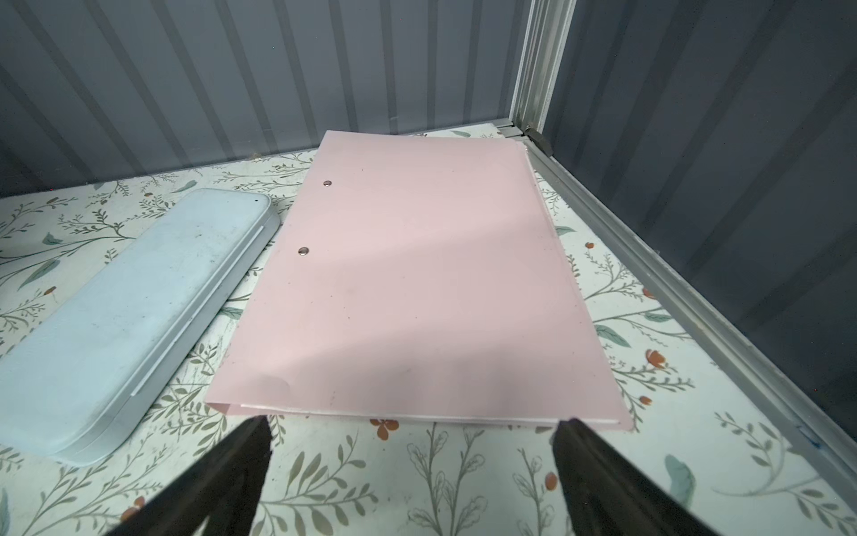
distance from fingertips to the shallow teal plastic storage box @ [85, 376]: 19.5 centimetres
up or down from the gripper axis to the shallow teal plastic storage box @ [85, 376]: down
